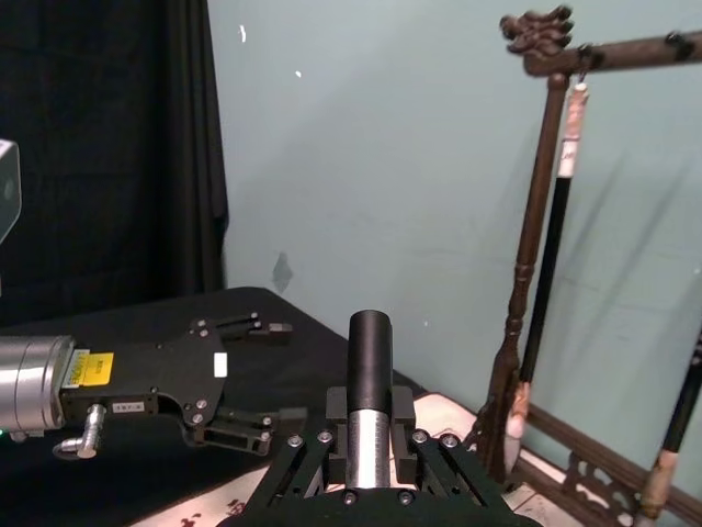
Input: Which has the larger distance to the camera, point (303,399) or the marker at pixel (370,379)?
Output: The more distant is point (303,399).
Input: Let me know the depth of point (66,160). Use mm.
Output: It's about 737 millimetres away.
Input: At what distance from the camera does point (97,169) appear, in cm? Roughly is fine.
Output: Approximately 77 centimetres.
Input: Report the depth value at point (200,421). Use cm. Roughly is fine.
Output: Roughly 25 centimetres from the viewpoint.
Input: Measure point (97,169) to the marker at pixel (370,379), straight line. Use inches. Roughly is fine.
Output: roughly 31 inches
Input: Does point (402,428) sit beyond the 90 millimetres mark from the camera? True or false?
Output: true
